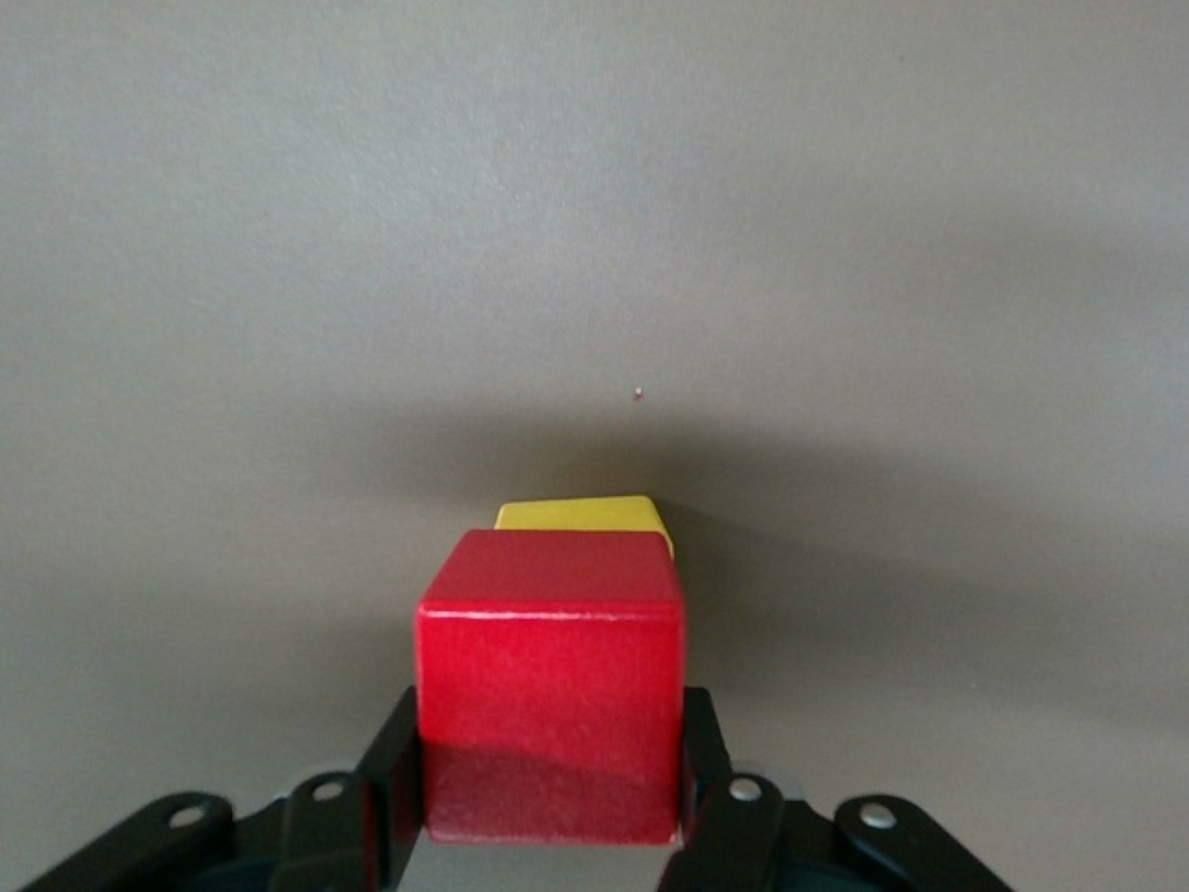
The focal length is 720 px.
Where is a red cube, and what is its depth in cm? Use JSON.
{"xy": [550, 630], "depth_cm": 13.4}
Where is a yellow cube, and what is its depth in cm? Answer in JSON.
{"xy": [614, 511], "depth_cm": 22.4}
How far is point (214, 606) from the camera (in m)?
0.240
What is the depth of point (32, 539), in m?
0.232
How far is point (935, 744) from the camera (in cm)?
26.6
